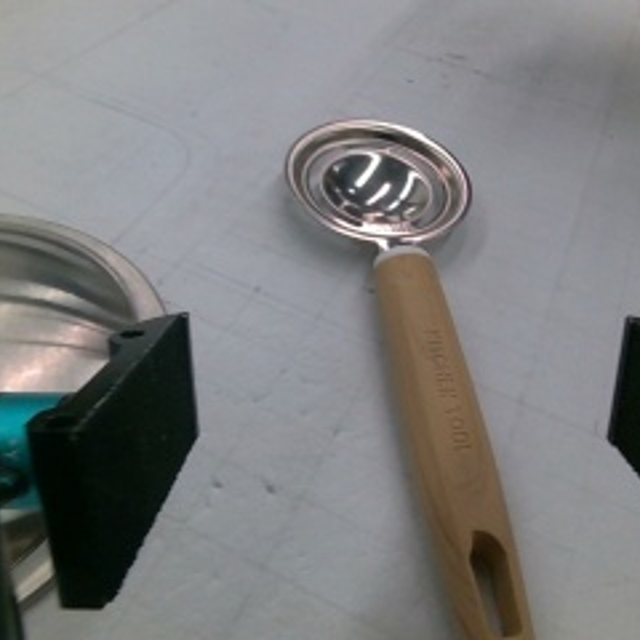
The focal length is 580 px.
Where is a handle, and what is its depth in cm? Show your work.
Pixel: (446, 436)
Opposite edges: (413, 456), (486, 438)
Size in the image = √((486 - 413)² + (456 - 438)²) = 75 px
Physical size ≈ 2.0 cm
Depth = focal length · physical size / size in the image = 580 · 2.0 / 75 = 15.5 cm
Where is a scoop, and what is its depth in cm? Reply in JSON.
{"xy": [377, 180], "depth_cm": 23.5}
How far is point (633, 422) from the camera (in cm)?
9.7
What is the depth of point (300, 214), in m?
0.228
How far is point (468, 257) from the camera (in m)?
0.223
